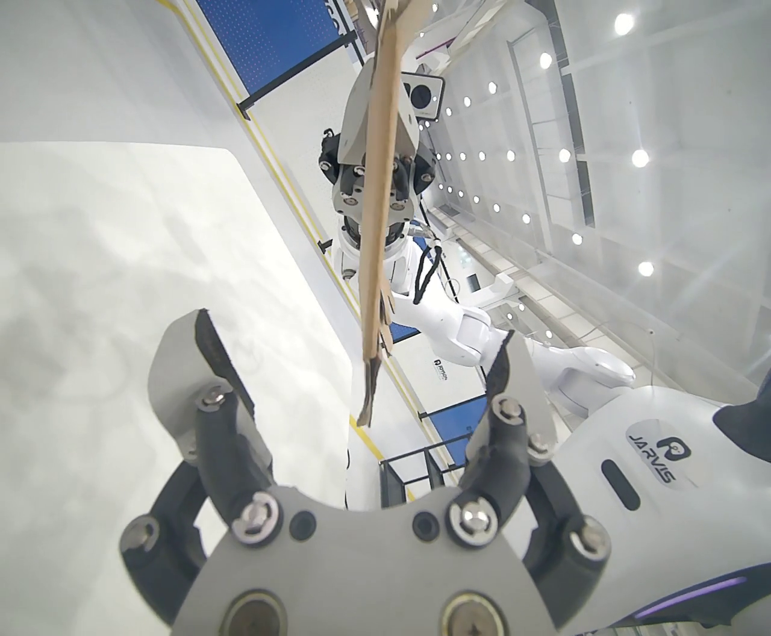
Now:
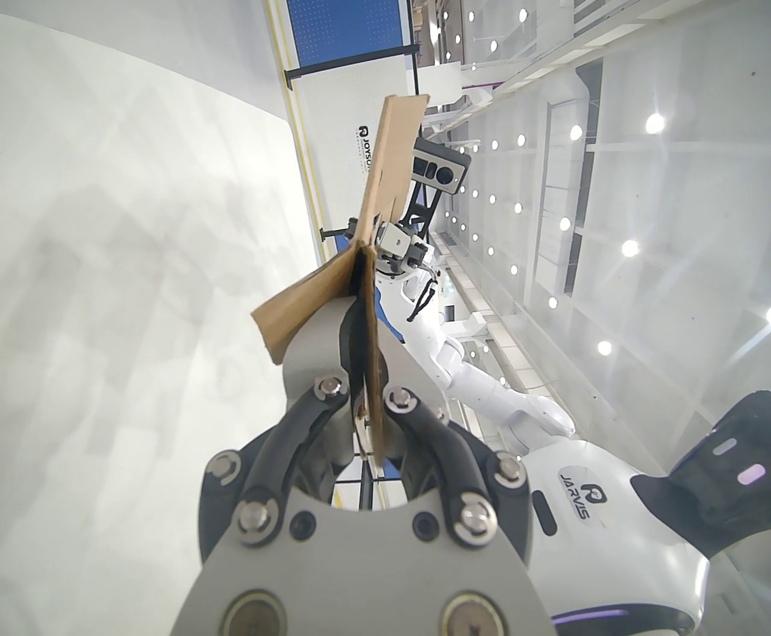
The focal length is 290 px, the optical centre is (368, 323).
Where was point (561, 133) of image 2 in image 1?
[531, 66]
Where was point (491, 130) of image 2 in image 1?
[459, 88]
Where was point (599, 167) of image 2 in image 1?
[581, 87]
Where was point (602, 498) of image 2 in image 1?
[685, 452]
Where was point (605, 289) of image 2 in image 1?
[628, 209]
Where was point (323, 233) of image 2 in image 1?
[322, 246]
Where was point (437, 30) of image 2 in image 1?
[374, 12]
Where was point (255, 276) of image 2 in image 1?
[225, 316]
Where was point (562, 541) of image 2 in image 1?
[648, 513]
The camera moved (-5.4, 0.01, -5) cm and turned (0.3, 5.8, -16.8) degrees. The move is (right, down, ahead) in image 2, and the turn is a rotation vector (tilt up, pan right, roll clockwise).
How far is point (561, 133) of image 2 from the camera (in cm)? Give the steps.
In image 1: (531, 66)
Lens distortion: too large to triangulate
Estimated depth ≈ 421.1 cm
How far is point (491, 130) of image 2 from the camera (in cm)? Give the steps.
In image 1: (459, 88)
Lens distortion: too large to triangulate
Estimated depth ≈ 585.9 cm
